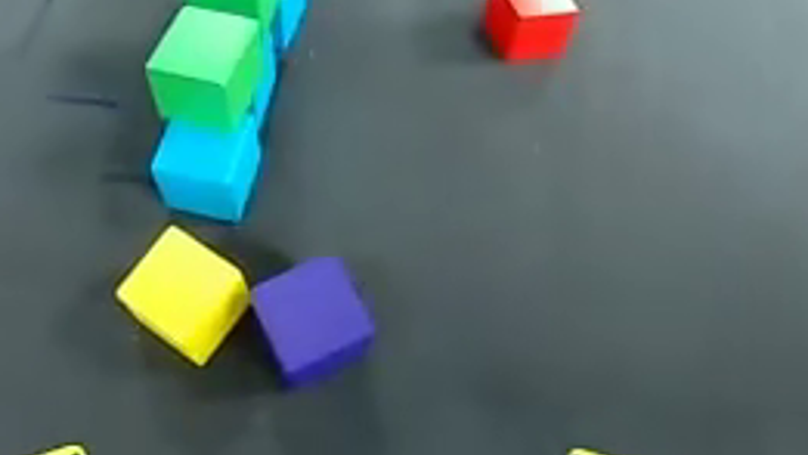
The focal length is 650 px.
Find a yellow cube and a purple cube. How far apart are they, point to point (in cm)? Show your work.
Yellow cube: pixel (187, 292), depth ≈ 20.3 cm
Purple cube: pixel (311, 314), depth ≈ 20.0 cm
Difference in the image plane ≈ 4.0 cm
Depth difference = 20.3 - 20.0 = 0.3 cm
Distance = √(difference in the image plane² + depth difference²) = √(4.0² + 0.3²) = 4.0 cm
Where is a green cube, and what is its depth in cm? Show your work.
Position in the image: (208, 60)
Edges: (191, 122), (216, 13)
Span in pixels = √((216 - 191)² + (122 - 13)²) = 112 px
Physical span ≈ 3.9 cm
Depth = focal length · physical span / span in pixels = 650 · 3.9 / 112 = 22.6 cm
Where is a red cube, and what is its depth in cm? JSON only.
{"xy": [530, 7], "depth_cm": 25.6}
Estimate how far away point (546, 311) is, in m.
0.229
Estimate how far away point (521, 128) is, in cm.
26.4
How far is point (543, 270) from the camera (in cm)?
23.6
